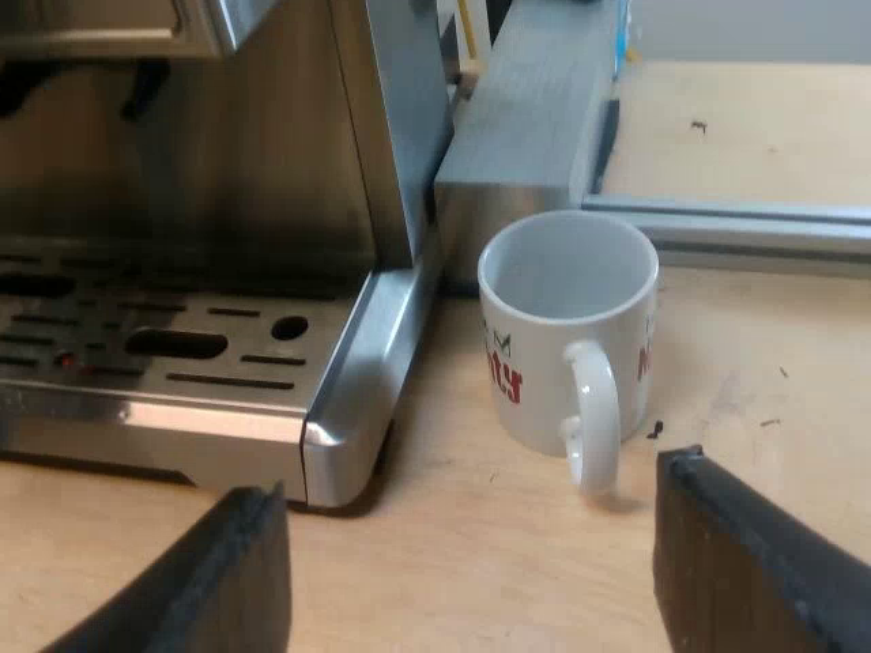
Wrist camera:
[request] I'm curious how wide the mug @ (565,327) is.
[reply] Around 7.6 centimetres
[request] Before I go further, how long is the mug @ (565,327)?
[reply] Around 11.8 centimetres
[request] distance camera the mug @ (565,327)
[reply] Around 34.8 centimetres
